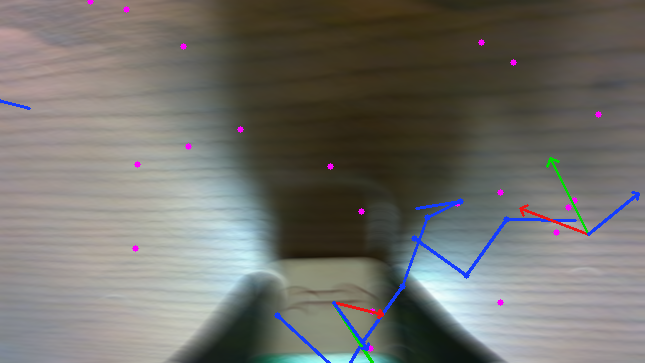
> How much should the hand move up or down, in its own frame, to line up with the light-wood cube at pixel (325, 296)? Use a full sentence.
Seen from the wrist camera, the light-wood cube at pixel (325, 296) sits off the gripper axis vertically, at 0.4 inches up.
